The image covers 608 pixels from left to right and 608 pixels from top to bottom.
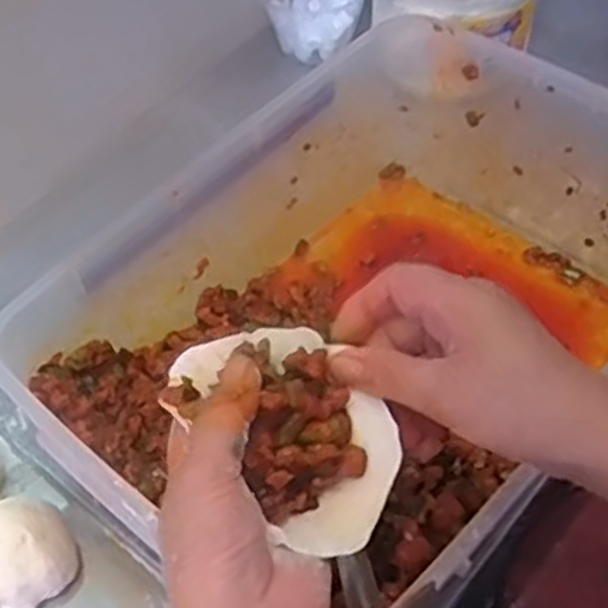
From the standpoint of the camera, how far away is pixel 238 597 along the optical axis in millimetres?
304

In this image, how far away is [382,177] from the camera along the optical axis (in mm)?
775

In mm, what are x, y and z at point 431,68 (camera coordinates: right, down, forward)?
(100, -185, 696)

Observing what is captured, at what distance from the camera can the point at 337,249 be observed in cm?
72.6

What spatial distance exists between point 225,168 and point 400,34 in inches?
7.72

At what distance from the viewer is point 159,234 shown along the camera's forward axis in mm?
577

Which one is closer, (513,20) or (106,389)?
(106,389)

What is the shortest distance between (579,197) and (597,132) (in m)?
0.061

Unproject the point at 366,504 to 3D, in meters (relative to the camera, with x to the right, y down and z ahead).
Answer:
(0.027, 0.085, 0.361)

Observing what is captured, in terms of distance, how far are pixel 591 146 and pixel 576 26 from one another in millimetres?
399

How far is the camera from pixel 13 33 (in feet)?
2.357

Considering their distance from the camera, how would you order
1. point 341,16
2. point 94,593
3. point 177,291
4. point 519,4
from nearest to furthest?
point 94,593 < point 177,291 < point 519,4 < point 341,16

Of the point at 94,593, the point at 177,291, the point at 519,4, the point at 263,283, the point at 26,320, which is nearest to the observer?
the point at 26,320

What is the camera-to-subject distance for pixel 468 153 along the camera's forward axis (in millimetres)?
725

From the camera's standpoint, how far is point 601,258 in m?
0.703

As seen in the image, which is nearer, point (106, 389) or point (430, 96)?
point (106, 389)

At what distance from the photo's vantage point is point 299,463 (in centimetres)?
35.3

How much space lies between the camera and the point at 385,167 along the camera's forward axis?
30.46 inches

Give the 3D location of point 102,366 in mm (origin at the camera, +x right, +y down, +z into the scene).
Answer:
(-134, 42, 565)

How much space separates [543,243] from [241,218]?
0.859 feet

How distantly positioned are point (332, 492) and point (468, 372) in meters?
0.079

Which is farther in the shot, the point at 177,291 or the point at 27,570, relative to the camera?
the point at 177,291

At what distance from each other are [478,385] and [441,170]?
43.8 cm
